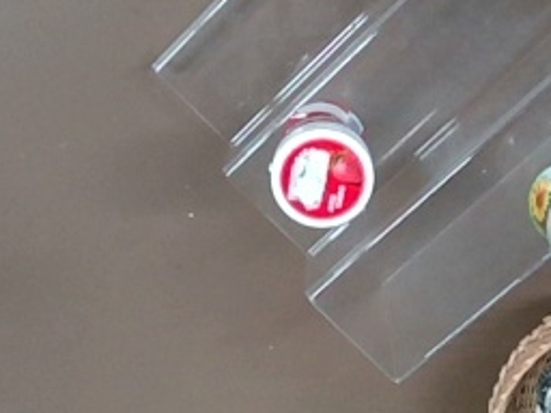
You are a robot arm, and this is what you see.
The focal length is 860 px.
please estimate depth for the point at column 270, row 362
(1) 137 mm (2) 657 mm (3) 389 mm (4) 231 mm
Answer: (2) 657 mm
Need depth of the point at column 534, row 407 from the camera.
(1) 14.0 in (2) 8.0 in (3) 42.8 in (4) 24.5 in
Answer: (4) 24.5 in
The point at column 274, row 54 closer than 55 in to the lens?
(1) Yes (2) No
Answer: (1) Yes
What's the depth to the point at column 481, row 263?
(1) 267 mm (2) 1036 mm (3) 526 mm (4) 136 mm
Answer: (3) 526 mm
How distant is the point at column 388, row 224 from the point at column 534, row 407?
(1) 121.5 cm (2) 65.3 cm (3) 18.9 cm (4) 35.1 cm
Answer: (3) 18.9 cm
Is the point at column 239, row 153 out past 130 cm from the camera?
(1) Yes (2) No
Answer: (2) No
